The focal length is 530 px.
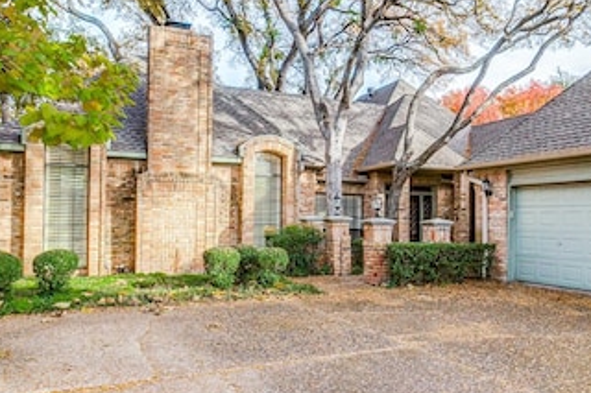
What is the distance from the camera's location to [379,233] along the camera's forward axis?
427 inches

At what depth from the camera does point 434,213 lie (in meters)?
16.5

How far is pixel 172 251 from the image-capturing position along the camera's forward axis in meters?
13.0

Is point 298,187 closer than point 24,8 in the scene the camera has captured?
No

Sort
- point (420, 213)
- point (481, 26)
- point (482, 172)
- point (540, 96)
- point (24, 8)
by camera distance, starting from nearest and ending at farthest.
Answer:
1. point (24, 8)
2. point (482, 172)
3. point (481, 26)
4. point (420, 213)
5. point (540, 96)

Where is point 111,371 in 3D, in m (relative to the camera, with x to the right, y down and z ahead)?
(-1.62, 1.60, 5.16)

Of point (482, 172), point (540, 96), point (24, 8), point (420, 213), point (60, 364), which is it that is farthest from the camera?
point (540, 96)

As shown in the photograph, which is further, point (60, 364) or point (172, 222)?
point (172, 222)

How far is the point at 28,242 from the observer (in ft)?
41.1

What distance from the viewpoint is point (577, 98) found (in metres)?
10.4

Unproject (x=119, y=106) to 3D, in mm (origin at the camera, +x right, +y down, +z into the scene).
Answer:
(-1396, -736, 4668)

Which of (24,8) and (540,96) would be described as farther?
(540,96)

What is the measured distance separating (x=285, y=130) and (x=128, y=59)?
5925 millimetres

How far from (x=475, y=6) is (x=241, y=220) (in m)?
8.35

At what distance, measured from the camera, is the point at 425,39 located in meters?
15.7

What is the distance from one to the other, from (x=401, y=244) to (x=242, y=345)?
5388 millimetres

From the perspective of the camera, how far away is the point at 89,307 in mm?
8670

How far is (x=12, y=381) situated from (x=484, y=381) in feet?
13.3

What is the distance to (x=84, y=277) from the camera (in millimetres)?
12260

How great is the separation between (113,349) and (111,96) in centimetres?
294

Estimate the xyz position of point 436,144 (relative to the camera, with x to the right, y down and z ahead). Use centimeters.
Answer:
(363, -131, 1315)

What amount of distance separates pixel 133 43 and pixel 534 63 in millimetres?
15854

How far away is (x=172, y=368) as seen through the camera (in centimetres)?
520
